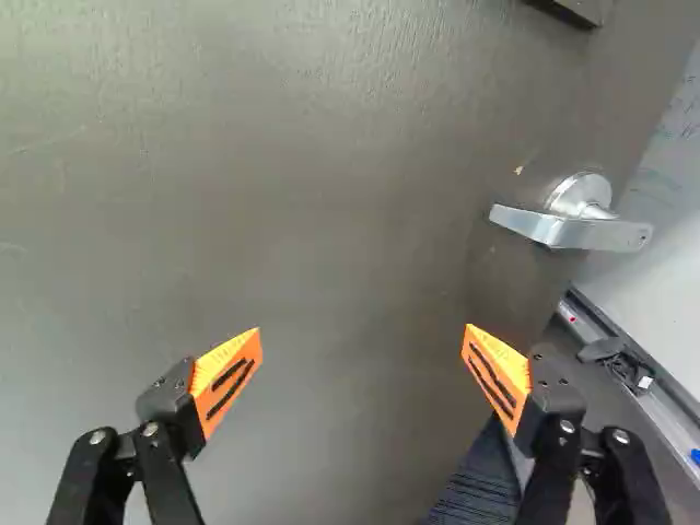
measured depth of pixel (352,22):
15.7 cm
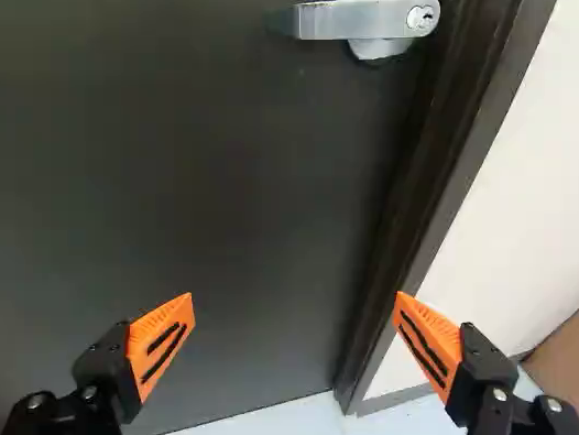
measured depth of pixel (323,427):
75.0 cm
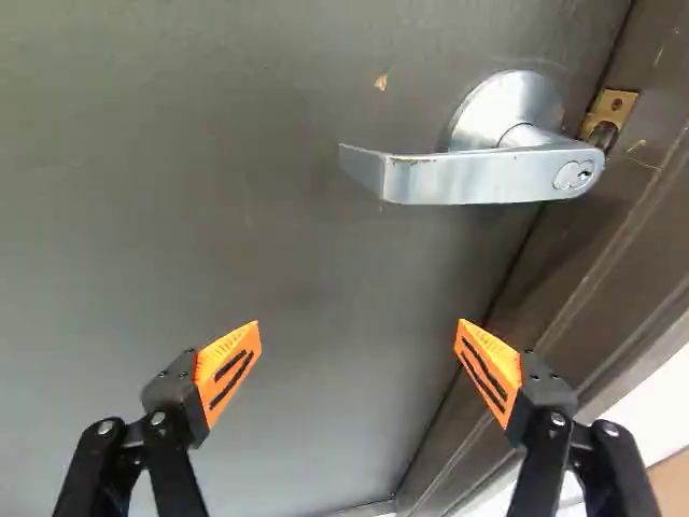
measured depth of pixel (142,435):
10.1 cm
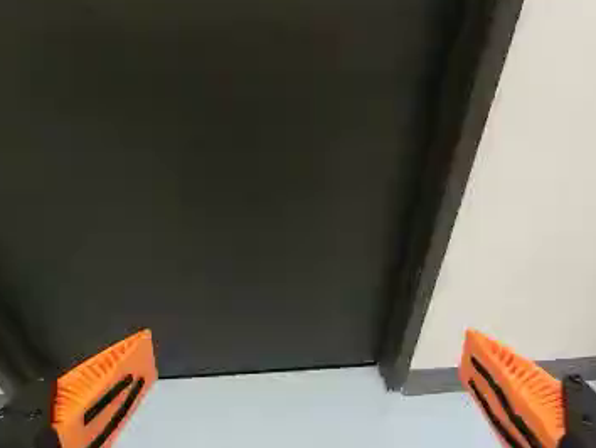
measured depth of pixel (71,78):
62.8 cm
